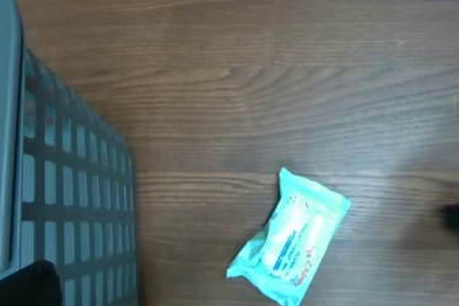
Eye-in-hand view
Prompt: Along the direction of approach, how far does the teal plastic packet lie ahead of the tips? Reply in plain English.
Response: 23.5 centimeters more.

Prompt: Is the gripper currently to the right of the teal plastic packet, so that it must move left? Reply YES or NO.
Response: NO

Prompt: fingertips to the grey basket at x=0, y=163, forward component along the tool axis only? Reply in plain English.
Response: 7.8 centimeters forward.

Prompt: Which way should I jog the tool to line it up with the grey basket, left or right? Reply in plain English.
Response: Looks like left.

